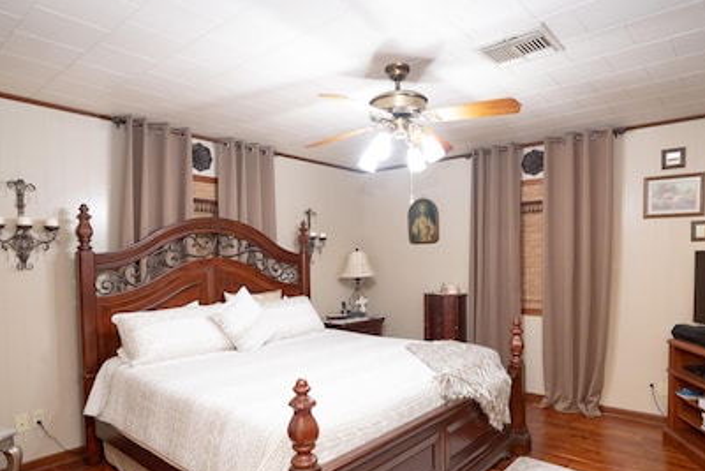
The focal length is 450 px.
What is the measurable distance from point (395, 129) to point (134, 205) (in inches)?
89.1

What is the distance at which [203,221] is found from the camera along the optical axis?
393cm

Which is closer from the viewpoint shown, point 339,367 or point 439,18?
point 439,18

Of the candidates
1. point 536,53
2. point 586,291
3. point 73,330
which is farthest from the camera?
point 586,291

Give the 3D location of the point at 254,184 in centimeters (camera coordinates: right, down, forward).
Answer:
(-95, -48, 451)

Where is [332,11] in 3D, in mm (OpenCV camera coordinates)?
(-87, -1010, 2179)

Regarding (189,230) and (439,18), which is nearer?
(439,18)

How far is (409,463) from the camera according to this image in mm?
2259

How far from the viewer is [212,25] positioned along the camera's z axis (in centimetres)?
233

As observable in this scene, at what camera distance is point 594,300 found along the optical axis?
13.1ft

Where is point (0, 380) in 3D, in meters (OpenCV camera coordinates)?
(-2.36, 0.98, 3.02)

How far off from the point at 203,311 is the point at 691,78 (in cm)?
374

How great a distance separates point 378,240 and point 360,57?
10.7ft

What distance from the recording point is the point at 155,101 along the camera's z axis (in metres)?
3.36

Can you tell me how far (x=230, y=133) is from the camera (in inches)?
163

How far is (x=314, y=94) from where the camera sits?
3216mm

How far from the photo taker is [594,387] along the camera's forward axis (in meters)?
3.93

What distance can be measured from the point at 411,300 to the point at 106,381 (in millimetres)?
3334

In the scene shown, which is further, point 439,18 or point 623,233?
point 623,233

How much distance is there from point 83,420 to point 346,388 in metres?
2.24

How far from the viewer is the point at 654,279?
150 inches

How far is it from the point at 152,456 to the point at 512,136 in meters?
3.89

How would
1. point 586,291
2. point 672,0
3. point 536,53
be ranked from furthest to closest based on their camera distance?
point 586,291 → point 536,53 → point 672,0
